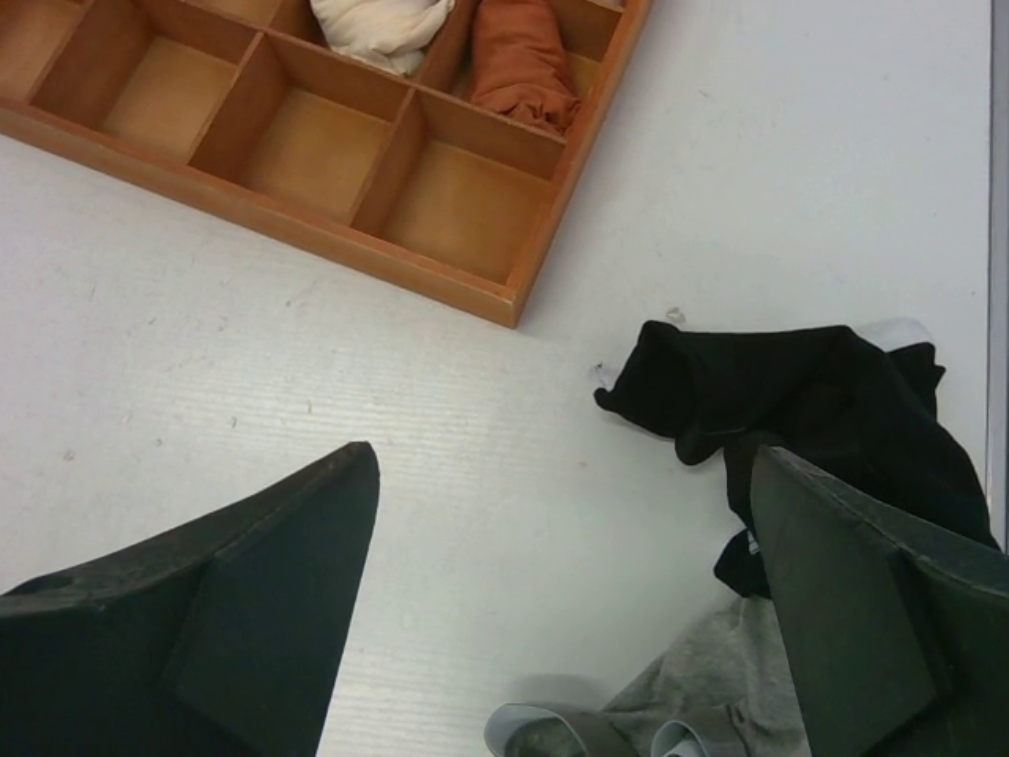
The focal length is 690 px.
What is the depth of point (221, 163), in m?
0.35
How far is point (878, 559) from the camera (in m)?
0.09
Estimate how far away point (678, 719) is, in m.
0.28
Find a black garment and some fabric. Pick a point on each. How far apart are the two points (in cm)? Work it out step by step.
Black garment: pixel (801, 390), depth ≈ 34.2 cm
Fabric: pixel (519, 55), depth ≈ 36.4 cm
Offset in the image plane ≈ 22.8 cm
Depth offset = 36.4 - 34.2 = 2.2 cm
Distance = √(offset in the image plane² + depth offset²) = √(22.8² + 2.2²) = 22.9 cm
